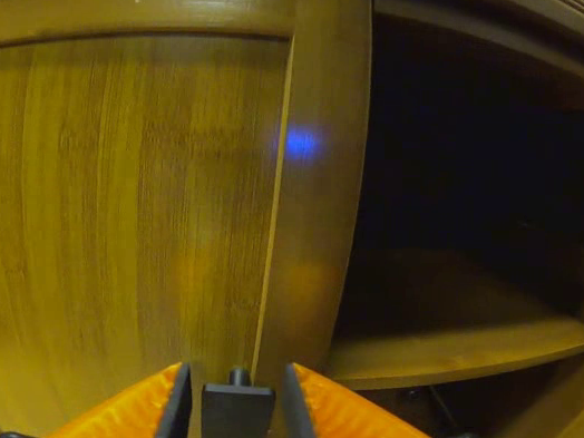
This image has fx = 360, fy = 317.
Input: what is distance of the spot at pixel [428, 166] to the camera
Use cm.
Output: About 43.3 cm from the camera.
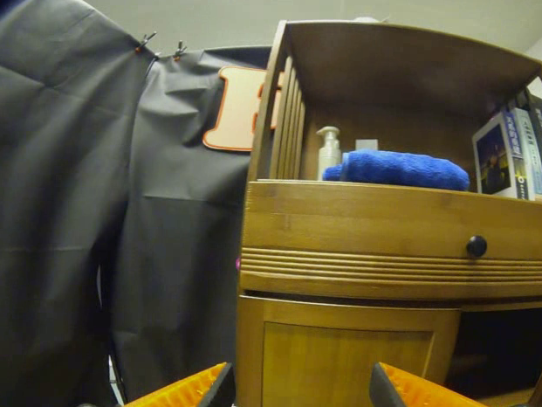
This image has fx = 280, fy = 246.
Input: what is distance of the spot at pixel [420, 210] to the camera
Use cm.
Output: About 26.7 cm from the camera.
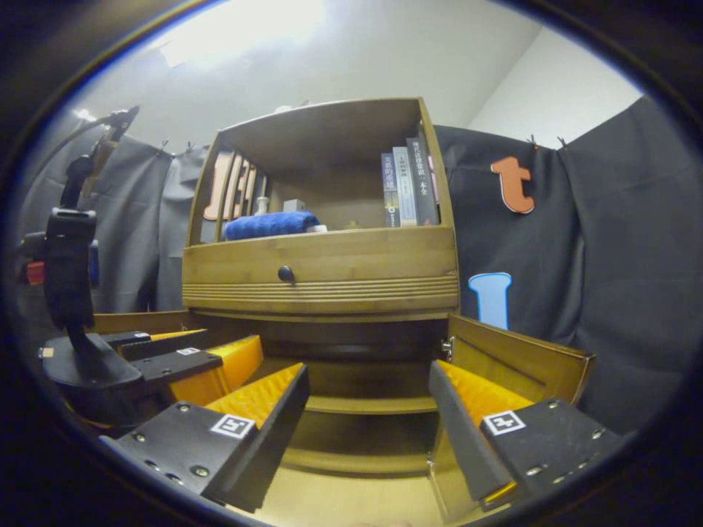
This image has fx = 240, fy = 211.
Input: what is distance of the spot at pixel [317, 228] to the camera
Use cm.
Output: About 45.5 cm from the camera.
